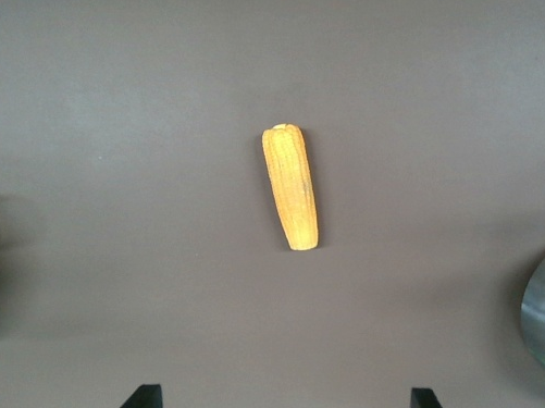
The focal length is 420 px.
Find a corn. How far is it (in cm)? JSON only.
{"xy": [283, 141], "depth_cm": 49.2}
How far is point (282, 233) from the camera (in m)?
0.563
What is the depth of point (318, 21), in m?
0.506
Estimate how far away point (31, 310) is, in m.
0.583
